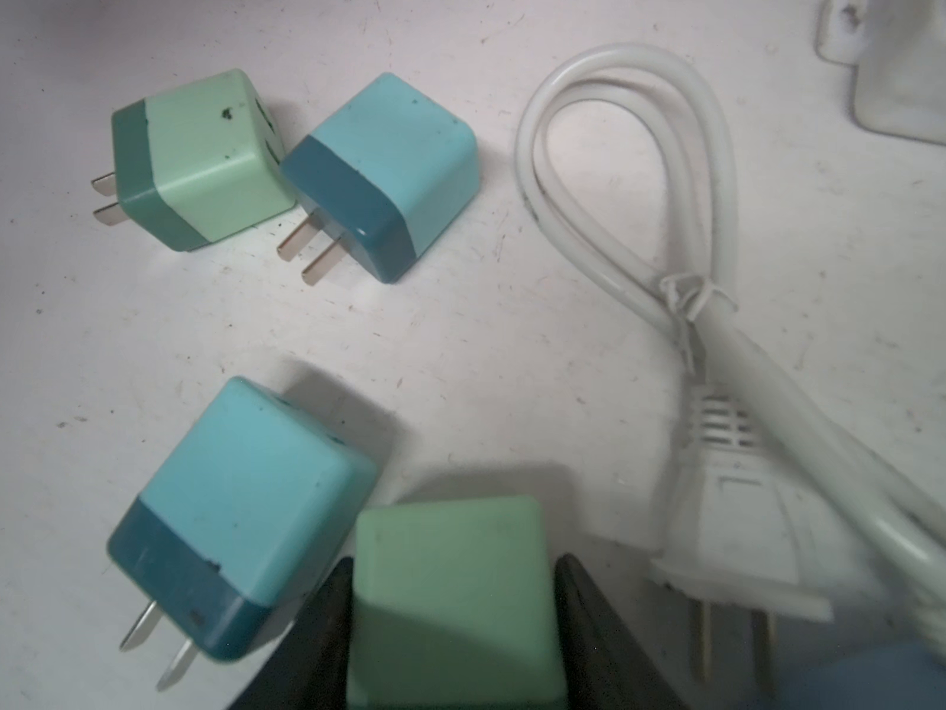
Side of the green plug seen at <196, 183> the gripper is on (as seen in the image): right
As seen in the photo, from the blue plug seen at <228, 538> the gripper is off to the right.
Along the image's vertical axis, the green plug seen at <196, 183> is displaced from the blue plug seen at <228, 538> in this direction: up.
